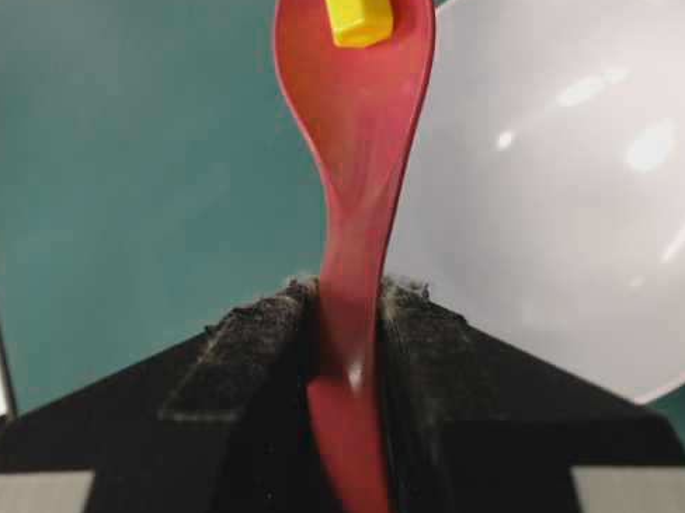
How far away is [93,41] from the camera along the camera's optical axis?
516 millimetres

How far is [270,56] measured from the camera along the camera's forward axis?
1.443 feet

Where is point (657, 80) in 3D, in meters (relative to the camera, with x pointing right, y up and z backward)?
(0.105, 0.059, -0.302)

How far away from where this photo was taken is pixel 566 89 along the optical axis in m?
0.324

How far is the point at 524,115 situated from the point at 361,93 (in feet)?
0.580

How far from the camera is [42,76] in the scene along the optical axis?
0.534 m

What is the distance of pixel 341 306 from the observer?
0.509 feet

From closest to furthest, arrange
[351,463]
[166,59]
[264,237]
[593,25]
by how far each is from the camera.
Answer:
[351,463] → [593,25] → [264,237] → [166,59]

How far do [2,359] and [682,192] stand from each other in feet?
1.204

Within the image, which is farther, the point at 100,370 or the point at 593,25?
the point at 100,370

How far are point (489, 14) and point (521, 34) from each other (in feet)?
0.046

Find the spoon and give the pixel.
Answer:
(353,98)

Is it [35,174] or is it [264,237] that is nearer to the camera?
[264,237]

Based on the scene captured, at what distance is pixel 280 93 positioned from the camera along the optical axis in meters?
0.431

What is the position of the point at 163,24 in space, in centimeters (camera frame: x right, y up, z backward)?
(-9.5, 12.3, -48.6)

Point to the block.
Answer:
[355, 2]

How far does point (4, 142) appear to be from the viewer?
54.1 centimetres

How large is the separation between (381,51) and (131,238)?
1.054 ft

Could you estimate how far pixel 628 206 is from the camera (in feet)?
1.030
